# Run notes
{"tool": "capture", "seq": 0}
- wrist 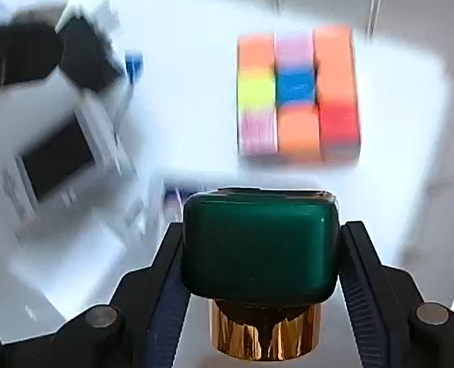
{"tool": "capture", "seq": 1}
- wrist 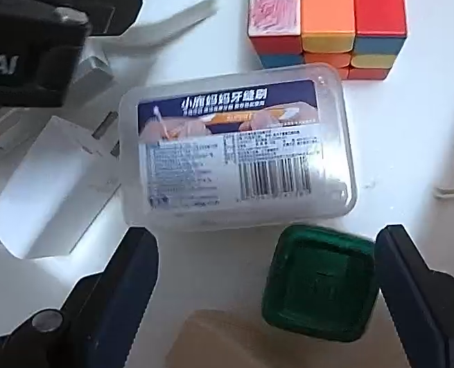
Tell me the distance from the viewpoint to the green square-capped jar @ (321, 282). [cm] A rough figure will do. ~13 cm
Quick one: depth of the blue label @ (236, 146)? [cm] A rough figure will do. ~15 cm
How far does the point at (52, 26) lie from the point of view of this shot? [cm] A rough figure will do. ~7 cm
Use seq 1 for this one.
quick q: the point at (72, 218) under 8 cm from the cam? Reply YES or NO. NO
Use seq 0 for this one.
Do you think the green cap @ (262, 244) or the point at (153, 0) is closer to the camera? the green cap @ (262, 244)
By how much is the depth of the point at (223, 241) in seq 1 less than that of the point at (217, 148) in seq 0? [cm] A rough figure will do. 6 cm
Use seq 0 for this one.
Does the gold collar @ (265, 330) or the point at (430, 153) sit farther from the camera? the point at (430, 153)
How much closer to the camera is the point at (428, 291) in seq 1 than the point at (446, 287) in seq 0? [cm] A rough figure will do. 5 cm
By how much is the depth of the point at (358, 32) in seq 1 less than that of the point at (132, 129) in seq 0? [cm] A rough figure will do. 13 cm
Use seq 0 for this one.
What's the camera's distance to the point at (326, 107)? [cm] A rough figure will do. ~17 cm
